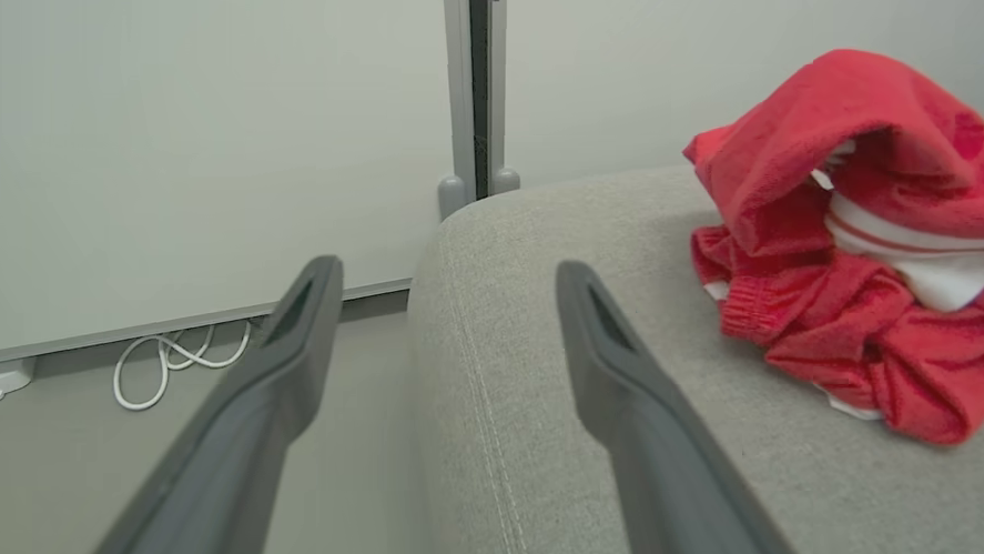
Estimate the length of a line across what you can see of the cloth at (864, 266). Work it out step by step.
Actual size: about 14.3 cm
Opposite edges: (789, 372), (974, 113)
Size in pixels = sqrt((974 - 789)^2 + (372 - 113)^2) = 318 px
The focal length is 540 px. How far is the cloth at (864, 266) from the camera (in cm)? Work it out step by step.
Distance from the camera = focal length * actual size / size in pixels = 540 * 14.3 / 318 = 24.3 cm
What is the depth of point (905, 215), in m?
0.218
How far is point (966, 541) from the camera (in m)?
0.193
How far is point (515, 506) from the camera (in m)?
0.249
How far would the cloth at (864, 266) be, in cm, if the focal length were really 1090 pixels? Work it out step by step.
Distance from the camera = focal length * actual size / size in pixels = 1090 * 14.3 / 318 = 49.0 cm
